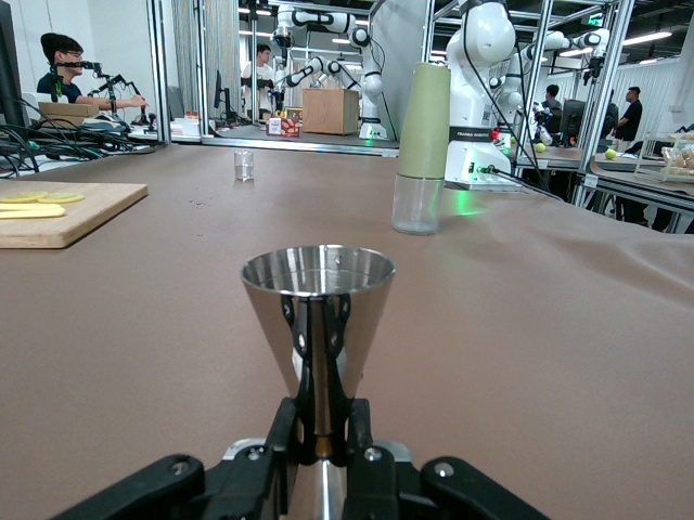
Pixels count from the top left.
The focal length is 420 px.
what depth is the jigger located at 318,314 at 0.112 metres
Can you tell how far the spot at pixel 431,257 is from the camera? 0.528 metres
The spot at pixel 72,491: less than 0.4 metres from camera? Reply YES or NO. YES
